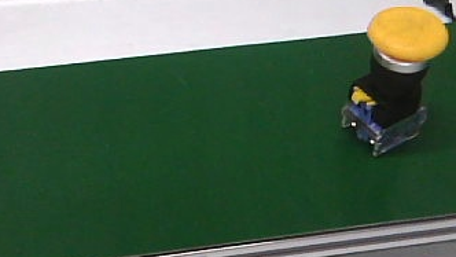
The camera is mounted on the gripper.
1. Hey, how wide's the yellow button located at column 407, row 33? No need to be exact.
around 37 mm
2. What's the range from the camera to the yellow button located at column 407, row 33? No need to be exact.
around 329 mm
